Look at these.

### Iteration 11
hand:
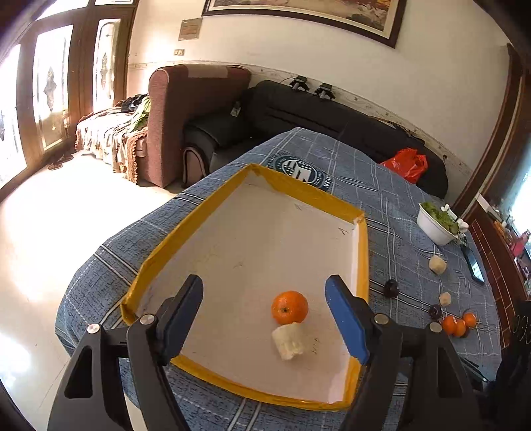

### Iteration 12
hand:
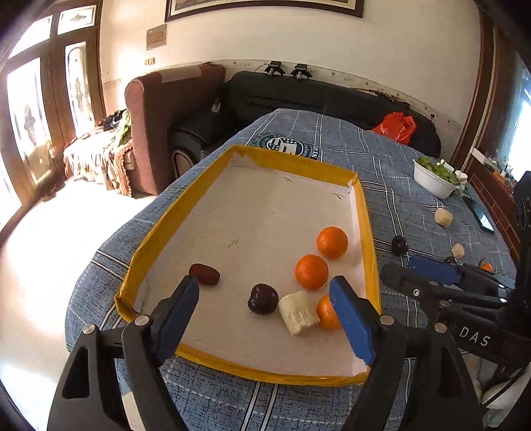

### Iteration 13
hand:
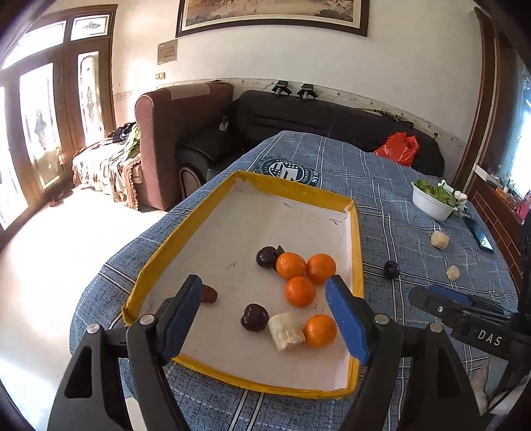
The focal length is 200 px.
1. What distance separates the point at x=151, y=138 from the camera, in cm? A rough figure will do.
107
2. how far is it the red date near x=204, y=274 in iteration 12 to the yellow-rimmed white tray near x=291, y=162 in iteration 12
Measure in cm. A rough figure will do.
24
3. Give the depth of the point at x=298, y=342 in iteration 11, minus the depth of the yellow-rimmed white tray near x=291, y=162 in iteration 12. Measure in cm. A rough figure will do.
-18
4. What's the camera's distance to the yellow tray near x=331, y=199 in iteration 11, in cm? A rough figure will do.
35
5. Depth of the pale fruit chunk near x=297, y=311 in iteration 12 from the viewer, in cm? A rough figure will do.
16
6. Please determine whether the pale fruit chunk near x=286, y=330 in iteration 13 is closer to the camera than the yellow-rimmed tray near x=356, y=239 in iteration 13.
yes
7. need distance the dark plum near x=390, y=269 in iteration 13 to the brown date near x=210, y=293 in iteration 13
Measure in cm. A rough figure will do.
25
